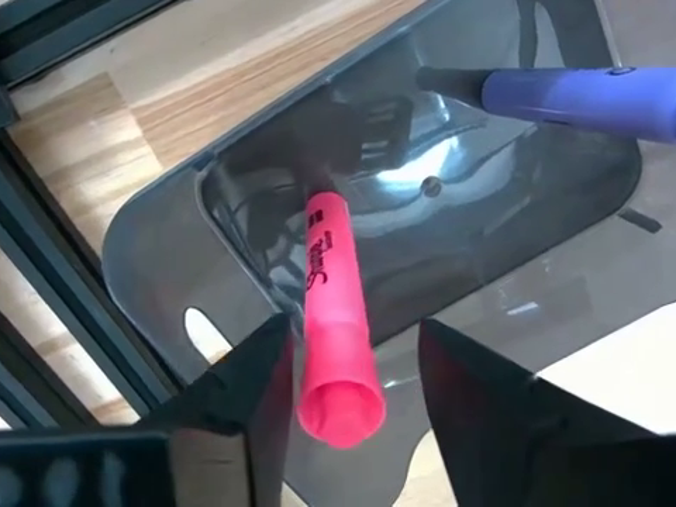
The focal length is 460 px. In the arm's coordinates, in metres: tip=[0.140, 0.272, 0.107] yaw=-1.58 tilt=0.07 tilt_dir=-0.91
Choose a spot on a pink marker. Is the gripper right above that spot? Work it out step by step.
Pink marker: at (342, 402)
Where the gripper would land: (363, 337)
Offset right in the picture ~ -0.006 m
Offset up in the picture ~ -0.004 m
Picture right, in the arm's axes = (cos(yaw), sin(yaw)) = (cos(-1.58), sin(-1.58)) = (-0.009, -1.000)
Picture up, in the arm's axes = (-sin(yaw), cos(yaw)) = (1.000, -0.009)
Move = offset right * picture right + offset up * picture up = -0.006 * (-0.009, -1.000) + (-0.004) * (1.000, -0.009) = (-0.004, 0.006) m
Target = tip + move = (0.140, 0.272) + (-0.004, 0.006) = (0.136, 0.278) m
Length of the move = sqrt((-0.004)**2 + 0.006**2) = 0.007 m
Lined up (within 0.02 m)? 0.007 < 0.02, so yes
